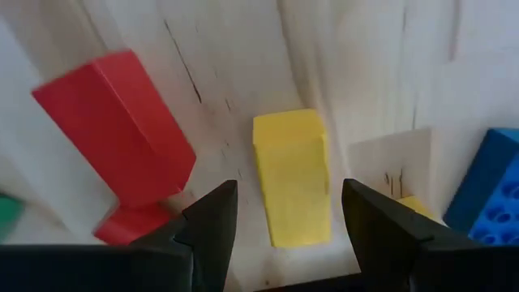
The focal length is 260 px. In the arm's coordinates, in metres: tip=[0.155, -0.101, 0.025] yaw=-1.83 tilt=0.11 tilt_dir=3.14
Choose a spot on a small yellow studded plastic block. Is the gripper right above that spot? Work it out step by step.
Small yellow studded plastic block: at (293, 175)
Going straight down, the gripper lands at: (287, 187)
Gap right in the image ≈ 0.003 m
Gap up in the image ≈ 0.006 m
Image right, in the arm's axes = (cos(yaw), sin(yaw)) = (cos(-1.83), sin(-1.83)) = (-0.256, -0.967)
Image up, in the arm's axes = (-sin(yaw), cos(yaw)) = (0.967, -0.256)
Move = gap right × image right + gap up × image up = 0.003 × (-0.256, -0.967) + 0.006 × (0.967, -0.256) = (0.005, -0.004) m
Goal = tip + move = (0.155, -0.101) + (0.005, -0.004) = (0.160, -0.105) m
Length of the move = √(0.005² + (-0.004)²) = 0.006 m
Lined up (within 0.02 m)? 0.006 < 0.02, so yes
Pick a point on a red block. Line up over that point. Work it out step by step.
Red block: at (117, 126)
Going straight down, the gripper lands at: (287, 187)
Gap right in the image ≈ -0.065 m
Gap up in the image ≈ 0.028 m
Image right, in the arm's axes = (cos(yaw), sin(yaw)) = (cos(-1.83), sin(-1.83)) = (-0.256, -0.967)
Image up, in the arm's axes = (-sin(yaw), cos(yaw)) = (0.967, -0.256)
Move = gap right × image right + gap up × image up = -0.065 × (-0.256, -0.967) + 0.028 × (0.967, -0.256) = (0.044, 0.056) m
Goal = tip + move = (0.155, -0.101) + (0.044, 0.056) = (0.199, -0.045) m
Length of the move = √(0.044² + 0.056²) = 0.071 m
Lined up before the move (within 0.02 m)? 0.071 ≥ 0.02, so no
